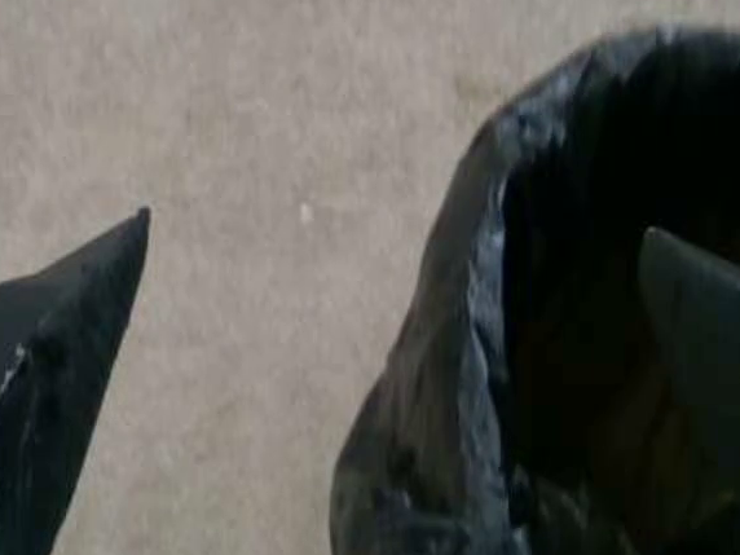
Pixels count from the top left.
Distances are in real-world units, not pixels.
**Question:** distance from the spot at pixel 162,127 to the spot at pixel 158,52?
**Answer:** about 7.8 centimeters

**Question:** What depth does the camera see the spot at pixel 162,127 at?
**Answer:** about 59.5 centimeters

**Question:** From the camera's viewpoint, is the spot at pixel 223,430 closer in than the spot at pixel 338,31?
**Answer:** yes

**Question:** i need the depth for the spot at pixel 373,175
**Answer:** about 58.8 centimeters

